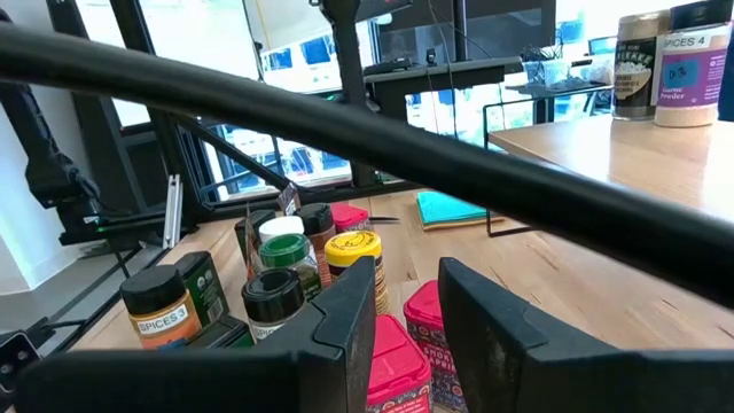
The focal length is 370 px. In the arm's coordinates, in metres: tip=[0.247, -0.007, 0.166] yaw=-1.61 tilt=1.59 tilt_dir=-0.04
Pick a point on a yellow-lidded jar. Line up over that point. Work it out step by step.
Yellow-lidded jar: pixel (356, 244)
Where the gripper would land: below the image
Gap right in the image ≈ -0.035 m
Gap up in the image ≈ 0.185 m
Image right, in the arm's axes = (cos(yaw), sin(yaw)) = (cos(-1.61), sin(-1.61)) = (-0.039, -0.999)
Image up, in the arm's axes = (-sin(yaw), cos(yaw)) = (0.999, -0.039)
Move = gap right · image right + gap up · image up = -0.035 · (-0.039, -0.999) + 0.185 · (0.999, -0.039) = (0.186, 0.028) m
Target = tip + move = (0.247, -0.007) + (0.186, 0.028) = (0.433, 0.021) m
Distance to move = √(0.186² + 0.028²) = 0.188 m
Lined up to begin with (within 0.02 m)? 0.188 ≥ 0.02, so no
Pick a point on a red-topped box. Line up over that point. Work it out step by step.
Red-topped box: pixel (398, 391)
Where the gripper would land: below the image
Gap right in the image ≈ -0.011 m
Gap up in the image ≈ 0.064 m
Image right, in the arm's axes = (cos(yaw), sin(yaw)) = (cos(-1.61), sin(-1.61)) = (-0.039, -0.999)
Image up, in the arm's axes = (-sin(yaw), cos(yaw)) = (0.999, -0.039)
Move = gap right · image right + gap up · image up = -0.011 · (-0.039, -0.999) + 0.064 · (0.999, -0.039) = (0.064, 0.008) m
Target = tip + move = (0.247, -0.007) + (0.064, 0.008) = (0.311, 0.001) m
Distance to move = √(0.064² + 0.008²) = 0.064 m
Lined up to begin with (within 0.02 m)? 0.064 ≥ 0.02, so no
